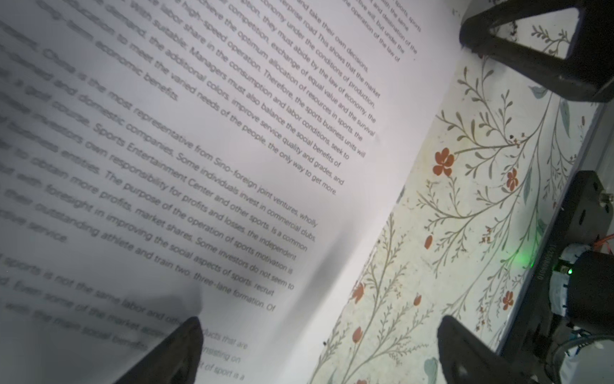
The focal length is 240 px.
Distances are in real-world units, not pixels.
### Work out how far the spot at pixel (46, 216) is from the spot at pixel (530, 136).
Somewhere around 30.0 cm.

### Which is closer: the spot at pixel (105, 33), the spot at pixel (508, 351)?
The spot at pixel (105, 33), it seems.

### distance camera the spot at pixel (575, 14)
About 20.5 cm from the camera.

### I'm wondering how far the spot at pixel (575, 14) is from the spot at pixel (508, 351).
28.4 cm or so.

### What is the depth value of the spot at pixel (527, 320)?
18.6 cm or so.

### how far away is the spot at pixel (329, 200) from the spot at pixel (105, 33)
11.1 cm

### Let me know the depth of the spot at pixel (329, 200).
Its depth is about 12.9 cm.

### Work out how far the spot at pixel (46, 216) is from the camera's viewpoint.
It's 9.1 cm away.

